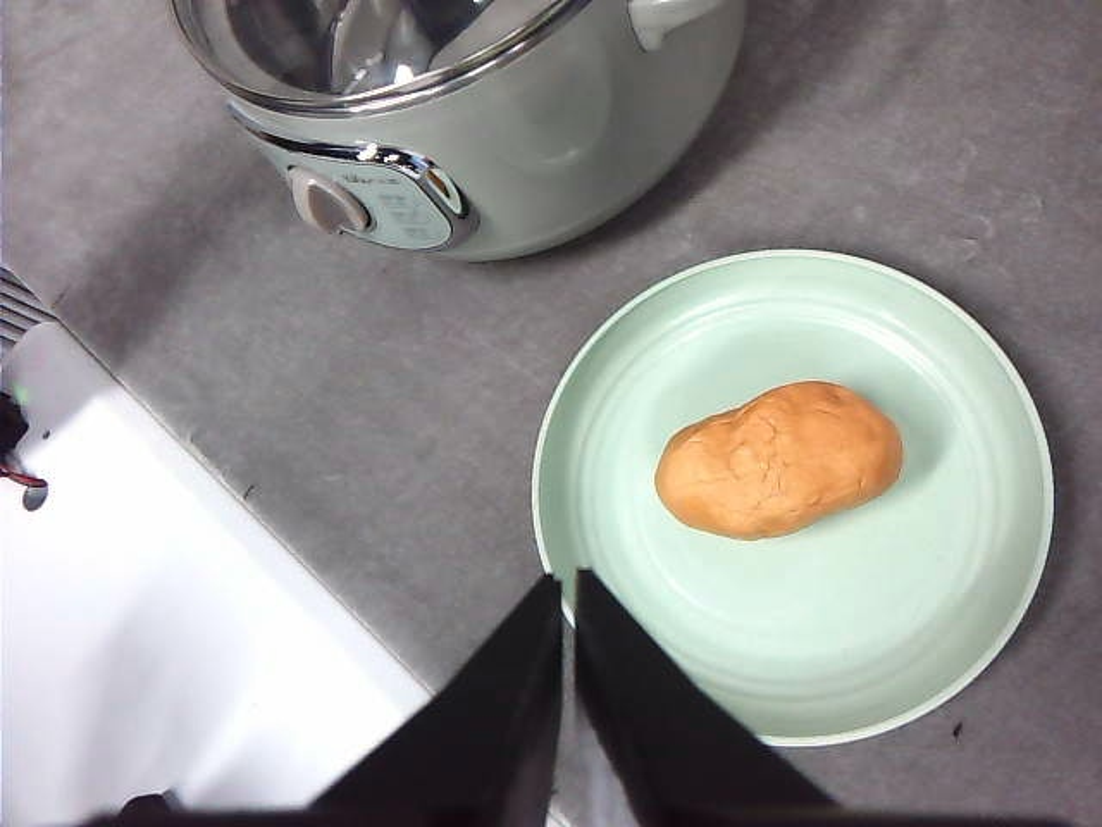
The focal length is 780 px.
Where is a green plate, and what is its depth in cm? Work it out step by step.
Pixel: (835, 629)
Opposite edges: (586, 346), (1017, 622)
Span in the image = sqrt((1017 - 586)^2 + (622 - 346)^2) = 512 px
Real span: about 19.7 cm
Distance from the camera = focal length * real span / span in the image = 780 * 19.7 / 512 = 30.0 cm
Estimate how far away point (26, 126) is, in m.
0.583
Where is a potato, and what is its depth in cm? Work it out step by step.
Pixel: (810, 448)
Opposite edges: (667, 507), (887, 418)
Span in the image = sqrt((887 - 667)^2 + (507 - 418)^2) = 237 px
Real span: about 8.9 cm
Distance from the camera = focal length * real span / span in the image = 780 * 8.9 / 237 = 29.3 cm
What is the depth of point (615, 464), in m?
0.353
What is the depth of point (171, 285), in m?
0.486
